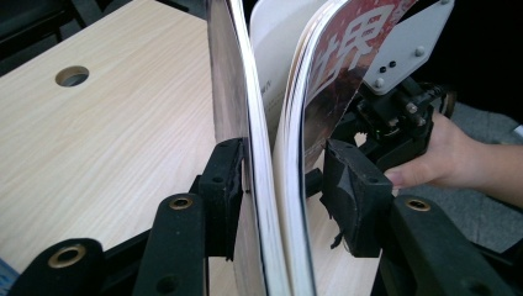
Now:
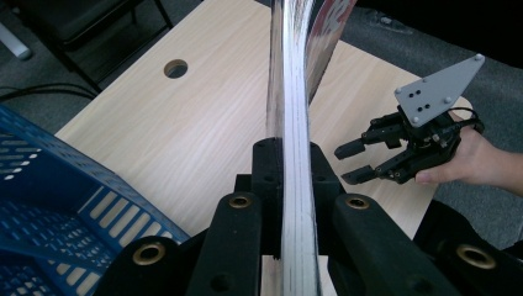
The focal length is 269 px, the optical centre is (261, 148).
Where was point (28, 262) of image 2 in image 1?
out of view
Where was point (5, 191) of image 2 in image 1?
out of view
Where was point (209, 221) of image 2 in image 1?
hidden
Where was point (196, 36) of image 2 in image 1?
[105, 42]
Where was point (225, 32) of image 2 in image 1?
[141, 39]
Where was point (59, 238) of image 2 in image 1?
out of view
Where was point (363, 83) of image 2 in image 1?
hidden
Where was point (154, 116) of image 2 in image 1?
[31, 132]
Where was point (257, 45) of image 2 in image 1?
[179, 51]
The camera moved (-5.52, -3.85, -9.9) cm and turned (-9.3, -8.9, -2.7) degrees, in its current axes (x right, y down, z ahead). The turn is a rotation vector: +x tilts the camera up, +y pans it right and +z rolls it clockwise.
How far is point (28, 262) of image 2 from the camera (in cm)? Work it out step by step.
Match in image 1: out of view, so can't triangulate
Depth ≈ 38.8 cm
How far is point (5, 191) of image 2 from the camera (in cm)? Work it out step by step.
Match in image 1: out of view, so can't triangulate
Depth ≈ 31.9 cm
